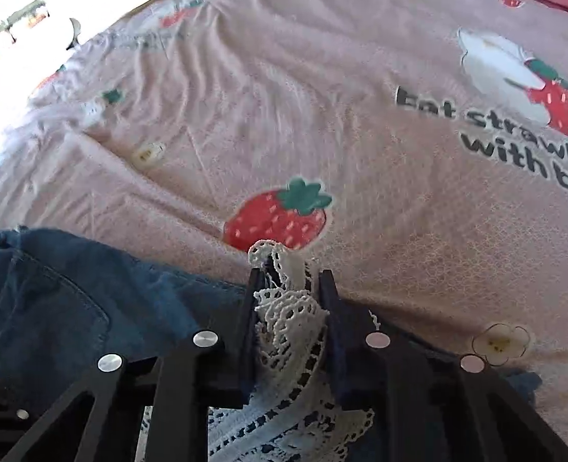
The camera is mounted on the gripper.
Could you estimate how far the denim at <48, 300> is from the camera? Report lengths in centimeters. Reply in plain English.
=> It's about 16.8 cm away.
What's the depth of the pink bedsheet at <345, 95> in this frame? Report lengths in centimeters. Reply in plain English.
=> Looks like 24.0 cm.
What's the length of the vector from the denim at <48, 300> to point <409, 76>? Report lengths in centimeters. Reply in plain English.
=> ~33.6 cm
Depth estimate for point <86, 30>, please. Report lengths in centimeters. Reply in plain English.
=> Roughly 101.7 cm from the viewpoint.
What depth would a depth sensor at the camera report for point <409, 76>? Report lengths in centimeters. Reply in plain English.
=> It's roughly 23.5 cm from the lens.
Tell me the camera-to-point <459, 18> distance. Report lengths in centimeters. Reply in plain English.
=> 26.6 cm, roughly.
